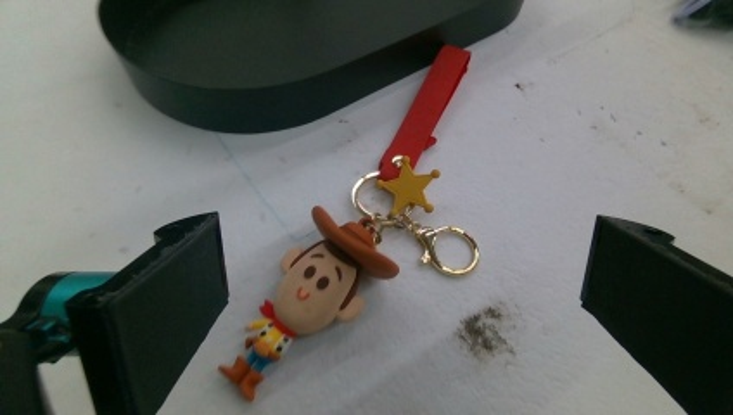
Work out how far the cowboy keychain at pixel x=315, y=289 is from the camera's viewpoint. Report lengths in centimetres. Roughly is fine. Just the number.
13
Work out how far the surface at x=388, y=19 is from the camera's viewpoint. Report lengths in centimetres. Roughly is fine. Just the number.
26
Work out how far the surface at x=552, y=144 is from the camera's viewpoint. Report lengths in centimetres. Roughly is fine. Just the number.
21
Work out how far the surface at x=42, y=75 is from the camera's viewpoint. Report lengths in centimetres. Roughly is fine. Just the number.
21
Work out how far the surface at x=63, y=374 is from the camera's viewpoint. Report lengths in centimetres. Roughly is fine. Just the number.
13
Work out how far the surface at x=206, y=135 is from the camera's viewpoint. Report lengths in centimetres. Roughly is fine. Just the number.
19
